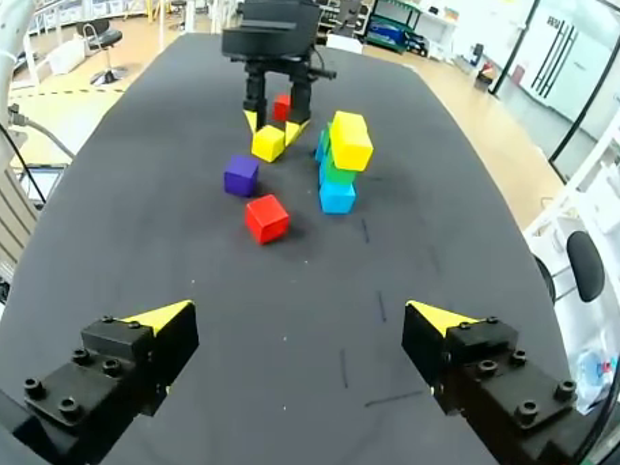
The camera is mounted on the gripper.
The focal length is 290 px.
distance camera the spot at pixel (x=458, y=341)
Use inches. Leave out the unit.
2.6

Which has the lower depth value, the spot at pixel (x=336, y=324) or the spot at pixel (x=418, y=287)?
spot at pixel (x=336, y=324)

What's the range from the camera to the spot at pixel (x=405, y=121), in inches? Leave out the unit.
19.5

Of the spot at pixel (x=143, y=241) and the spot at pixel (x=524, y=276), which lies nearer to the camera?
spot at pixel (x=143, y=241)

